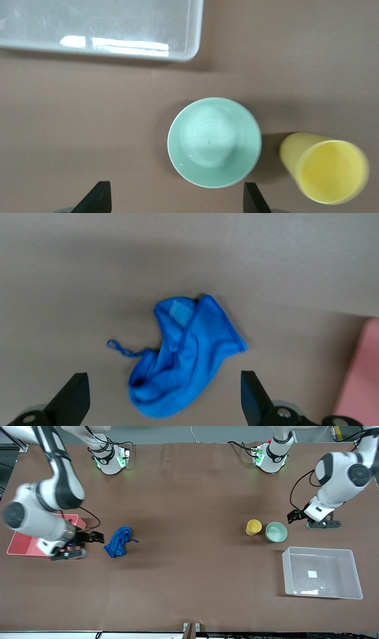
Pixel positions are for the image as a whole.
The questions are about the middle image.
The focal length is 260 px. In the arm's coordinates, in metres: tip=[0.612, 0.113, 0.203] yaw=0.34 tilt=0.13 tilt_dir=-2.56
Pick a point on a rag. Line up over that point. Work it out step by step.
Rag: pixel (163, 385)
Going straight down, the gripper lands at: (189, 309)
Gap right in the image ≈ -0.036 m
Gap up in the image ≈ -0.105 m
Image right, in the arm's axes = (cos(yaw), sin(yaw)) = (cos(0.34), sin(0.34)) = (0.943, 0.333)
Image up, in the arm's axes = (-sin(yaw), cos(yaw)) = (-0.333, 0.943)
Move = gap right * image right + gap up * image up = -0.036 * (0.943, 0.333) + (-0.105) * (-0.333, 0.943) = (0.001, -0.111) m
Target = tip + move = (0.612, 0.113) + (0.001, -0.111) = (0.613, 0.002) m
Length of the move = sqrt(0.001^2 + (-0.111)^2) = 0.111 m
Already lined up (within 0.02 m)? 0.111 >= 0.02, so no
